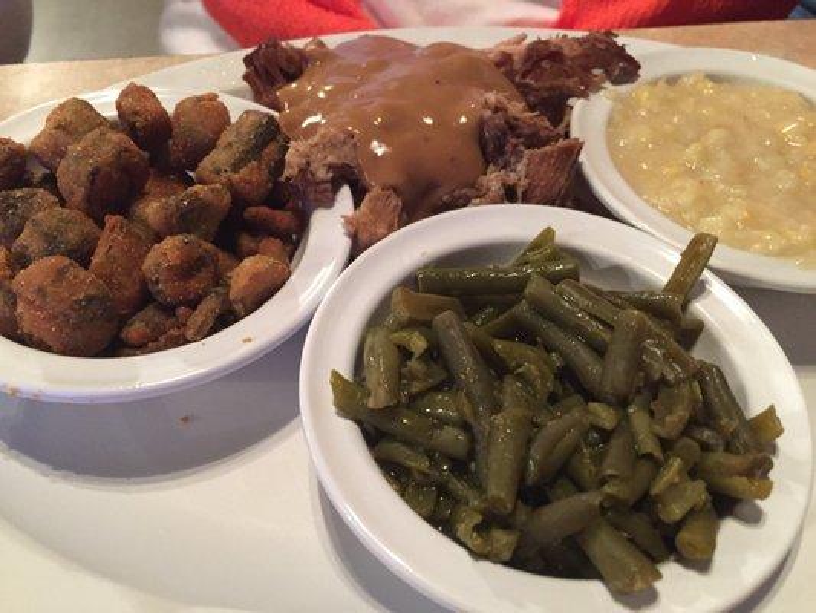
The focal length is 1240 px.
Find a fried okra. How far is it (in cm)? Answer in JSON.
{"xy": [65, 307], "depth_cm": 30.3}
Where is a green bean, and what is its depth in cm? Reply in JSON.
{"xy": [469, 377], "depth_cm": 28.2}
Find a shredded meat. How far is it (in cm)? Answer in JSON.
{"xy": [273, 69], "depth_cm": 38.6}
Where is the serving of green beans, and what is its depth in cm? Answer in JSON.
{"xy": [558, 416], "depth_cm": 27.9}
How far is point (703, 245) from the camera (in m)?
0.310
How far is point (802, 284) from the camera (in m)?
0.331
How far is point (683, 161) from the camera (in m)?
0.368
